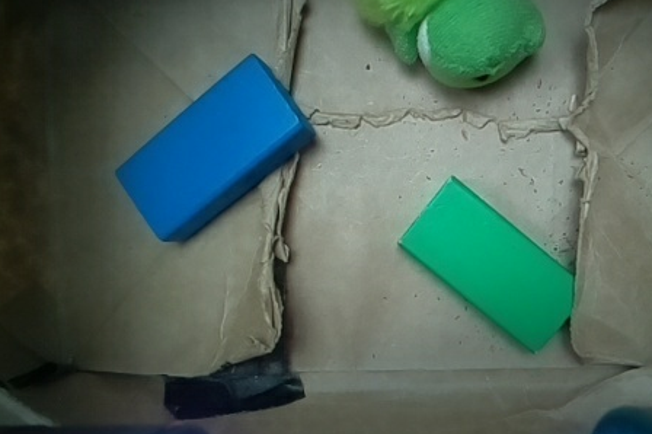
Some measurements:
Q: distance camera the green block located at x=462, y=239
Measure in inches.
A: About 6.6 in
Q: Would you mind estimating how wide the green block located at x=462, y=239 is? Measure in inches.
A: About 1.2 in
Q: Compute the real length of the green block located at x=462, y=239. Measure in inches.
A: About 2.5 in
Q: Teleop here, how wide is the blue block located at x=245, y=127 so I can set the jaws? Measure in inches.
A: About 1.3 in
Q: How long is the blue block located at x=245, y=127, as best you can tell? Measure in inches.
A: About 2.6 in
